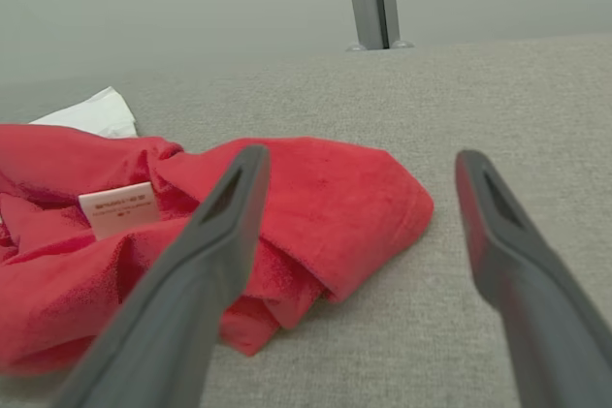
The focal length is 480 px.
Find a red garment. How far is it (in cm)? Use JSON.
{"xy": [10, 293], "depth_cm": 15.5}
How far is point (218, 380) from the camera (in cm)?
17.7
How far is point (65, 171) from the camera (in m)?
0.23
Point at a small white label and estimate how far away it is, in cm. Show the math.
Location: (122, 207)
Edges: (87, 218), (154, 196)
Apparent span = √((154 - 87)² + (218 - 196)²) = 71 px
True span ≈ 2.6 cm
Distance from the camera = focal length · true span / apparent span = 480 · 2.6 / 71 = 17.6 cm
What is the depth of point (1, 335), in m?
0.15
